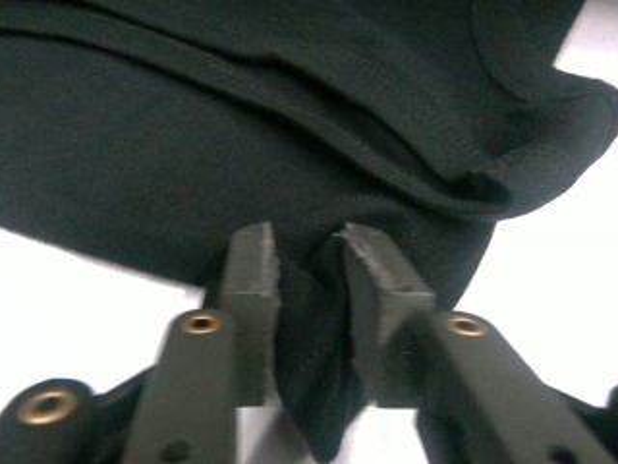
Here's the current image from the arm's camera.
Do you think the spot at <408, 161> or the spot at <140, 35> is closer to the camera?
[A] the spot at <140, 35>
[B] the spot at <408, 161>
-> B
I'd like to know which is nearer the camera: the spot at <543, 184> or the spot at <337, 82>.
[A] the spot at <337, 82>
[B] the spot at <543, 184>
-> B
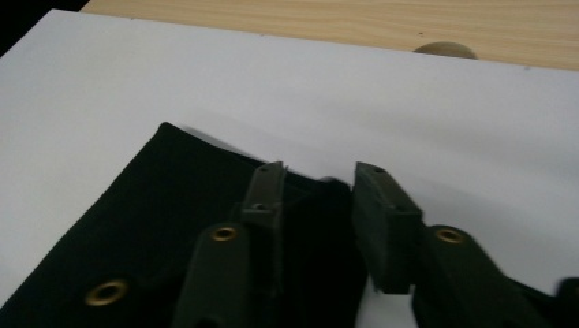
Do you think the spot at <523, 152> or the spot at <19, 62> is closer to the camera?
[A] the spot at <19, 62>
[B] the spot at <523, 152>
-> B
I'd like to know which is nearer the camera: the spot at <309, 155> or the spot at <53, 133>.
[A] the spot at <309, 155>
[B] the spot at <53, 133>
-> A
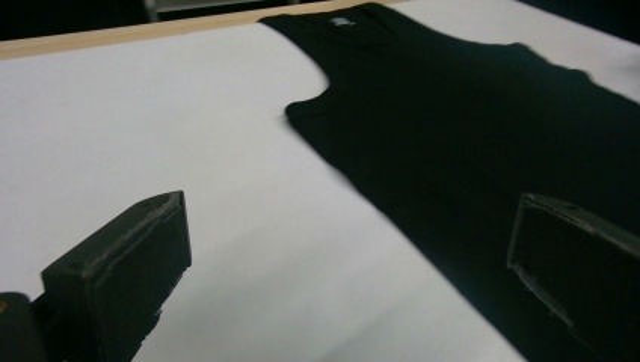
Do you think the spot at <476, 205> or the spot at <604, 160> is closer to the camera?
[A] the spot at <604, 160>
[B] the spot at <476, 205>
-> B
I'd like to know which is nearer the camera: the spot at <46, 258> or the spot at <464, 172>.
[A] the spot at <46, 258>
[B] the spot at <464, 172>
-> A
